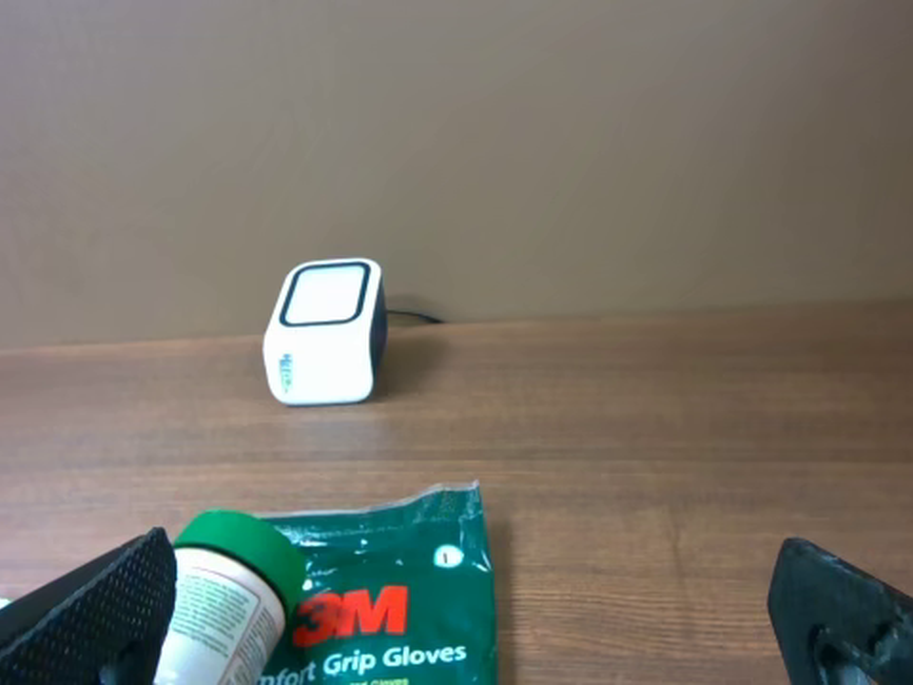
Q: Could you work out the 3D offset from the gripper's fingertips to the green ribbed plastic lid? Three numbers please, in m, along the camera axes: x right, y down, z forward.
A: (-0.112, 0.052, 0.185)
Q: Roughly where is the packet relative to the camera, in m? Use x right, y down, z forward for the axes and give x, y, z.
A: (-0.038, 0.135, 0.289)
